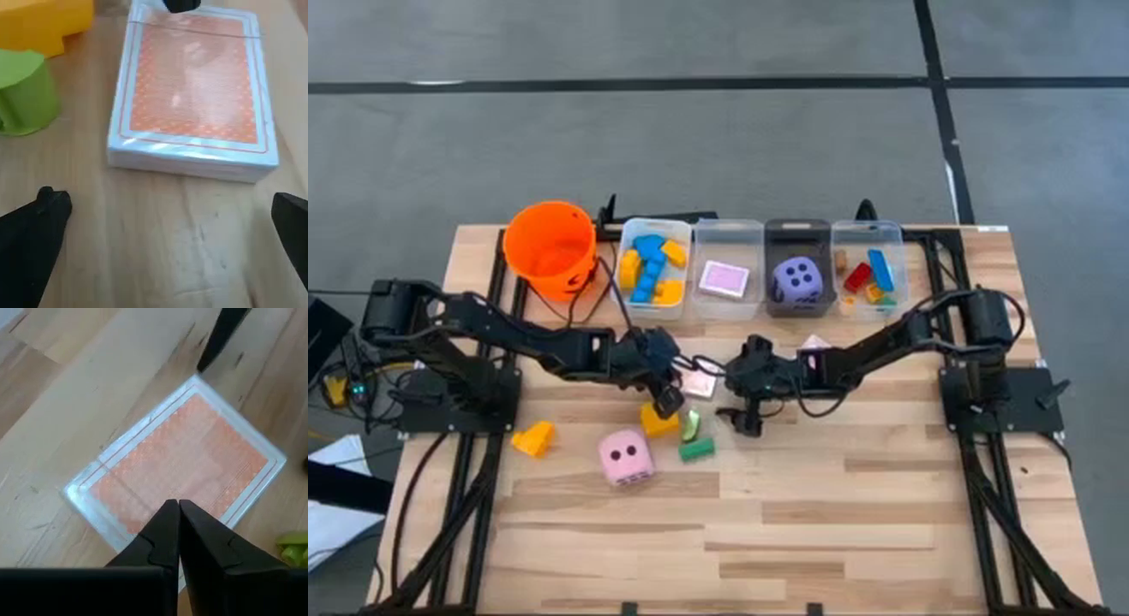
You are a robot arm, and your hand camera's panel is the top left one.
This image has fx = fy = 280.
Which way should you move, and how far in each direction, so you point directly at the card deck near <194, 90> in metres? Tell me briefly.

0.01 m right and 0.04 m up in the gripper frame.

